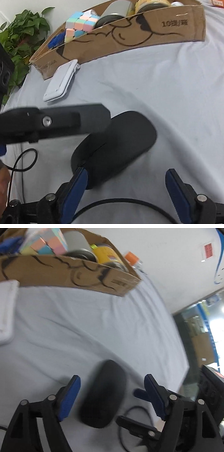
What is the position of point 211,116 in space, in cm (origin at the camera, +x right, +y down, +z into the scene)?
(11.5, 0.1, 13.1)

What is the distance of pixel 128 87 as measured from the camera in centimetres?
20.8

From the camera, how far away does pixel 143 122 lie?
0.157 metres

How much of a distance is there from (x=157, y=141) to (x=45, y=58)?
1.079ft

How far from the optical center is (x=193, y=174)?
0.107 m

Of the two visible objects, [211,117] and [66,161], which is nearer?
[211,117]

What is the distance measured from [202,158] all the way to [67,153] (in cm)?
18.0

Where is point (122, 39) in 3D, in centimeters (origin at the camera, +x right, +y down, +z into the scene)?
(1.7, -14.8, 25.2)

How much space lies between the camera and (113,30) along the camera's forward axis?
0.776 ft

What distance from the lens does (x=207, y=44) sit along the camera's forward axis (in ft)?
0.640

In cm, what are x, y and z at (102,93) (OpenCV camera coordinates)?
(-1.6, -3.0, 22.6)

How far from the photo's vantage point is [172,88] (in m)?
0.175

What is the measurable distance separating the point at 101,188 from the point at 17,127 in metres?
0.119

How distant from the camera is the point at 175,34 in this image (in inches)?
8.53

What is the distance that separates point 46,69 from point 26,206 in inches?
14.07

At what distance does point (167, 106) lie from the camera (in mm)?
163

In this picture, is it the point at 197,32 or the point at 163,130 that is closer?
the point at 163,130

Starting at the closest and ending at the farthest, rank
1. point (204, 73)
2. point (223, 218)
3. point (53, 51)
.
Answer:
point (223, 218)
point (204, 73)
point (53, 51)

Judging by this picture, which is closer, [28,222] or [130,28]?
[28,222]

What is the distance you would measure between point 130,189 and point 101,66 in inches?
9.13

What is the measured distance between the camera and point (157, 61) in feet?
0.714

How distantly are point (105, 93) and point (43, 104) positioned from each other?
17.3 centimetres

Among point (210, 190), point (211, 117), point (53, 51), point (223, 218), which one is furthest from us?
point (53, 51)
